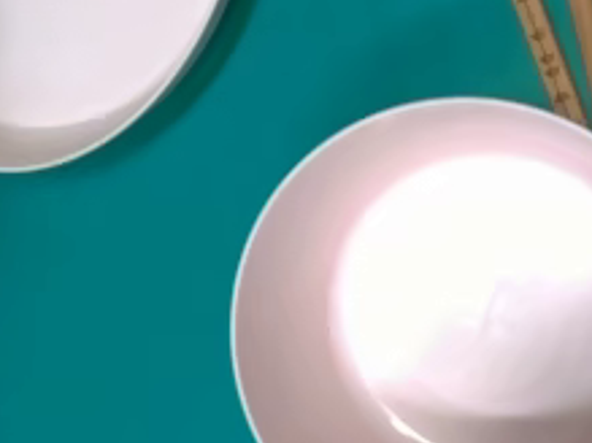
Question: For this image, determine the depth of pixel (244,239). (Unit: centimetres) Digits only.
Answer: 28.6

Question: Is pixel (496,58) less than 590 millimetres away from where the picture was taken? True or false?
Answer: true

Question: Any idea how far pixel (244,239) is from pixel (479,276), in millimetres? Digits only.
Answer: 78

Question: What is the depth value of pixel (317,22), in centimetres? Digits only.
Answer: 27.3

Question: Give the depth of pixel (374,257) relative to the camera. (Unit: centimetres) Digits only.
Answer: 26.2

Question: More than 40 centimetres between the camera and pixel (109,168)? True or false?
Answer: false

